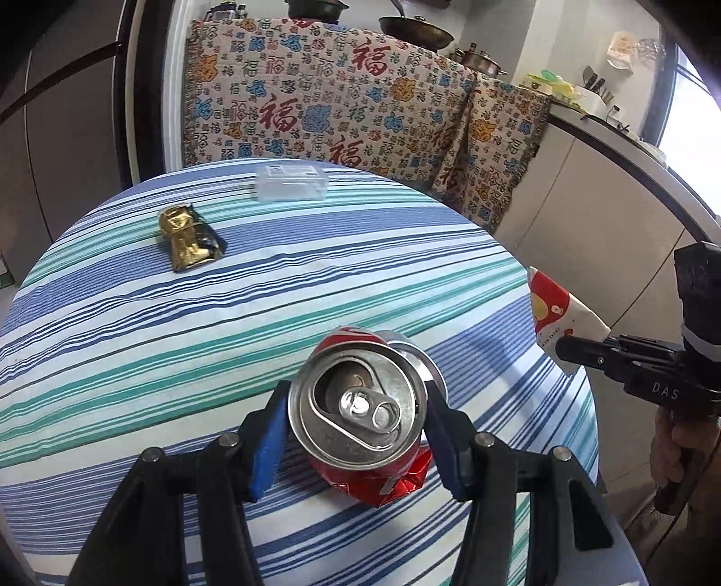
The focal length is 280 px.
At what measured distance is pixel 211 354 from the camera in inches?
6.42

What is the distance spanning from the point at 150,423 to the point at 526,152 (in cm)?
100.5

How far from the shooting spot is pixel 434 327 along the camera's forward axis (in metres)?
0.226

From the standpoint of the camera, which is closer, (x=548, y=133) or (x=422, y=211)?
(x=422, y=211)

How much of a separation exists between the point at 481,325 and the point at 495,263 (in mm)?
140

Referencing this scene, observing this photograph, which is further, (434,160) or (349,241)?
(434,160)

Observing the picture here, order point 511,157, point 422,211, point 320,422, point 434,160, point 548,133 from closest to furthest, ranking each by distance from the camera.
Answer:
point 320,422 < point 422,211 < point 548,133 < point 511,157 < point 434,160

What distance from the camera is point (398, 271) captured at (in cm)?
26.8

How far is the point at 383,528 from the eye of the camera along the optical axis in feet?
0.371

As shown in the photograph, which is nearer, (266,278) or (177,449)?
(177,449)

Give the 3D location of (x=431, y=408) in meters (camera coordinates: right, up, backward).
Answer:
(0.030, -0.038, -0.099)

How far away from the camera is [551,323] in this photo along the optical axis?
6.65 inches

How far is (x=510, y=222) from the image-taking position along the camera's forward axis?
787mm

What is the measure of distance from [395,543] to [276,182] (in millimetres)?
353

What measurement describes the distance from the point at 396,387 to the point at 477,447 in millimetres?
44

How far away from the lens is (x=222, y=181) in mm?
323

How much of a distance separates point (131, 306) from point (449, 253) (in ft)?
1.106

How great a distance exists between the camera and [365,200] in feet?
1.185

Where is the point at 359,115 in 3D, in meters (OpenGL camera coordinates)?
(0.018, 0.616, -0.709)

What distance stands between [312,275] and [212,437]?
0.154 m

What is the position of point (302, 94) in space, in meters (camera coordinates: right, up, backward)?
(-0.150, 0.625, -0.606)

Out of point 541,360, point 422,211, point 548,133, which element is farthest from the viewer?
point 548,133

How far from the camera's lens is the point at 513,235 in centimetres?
78.9
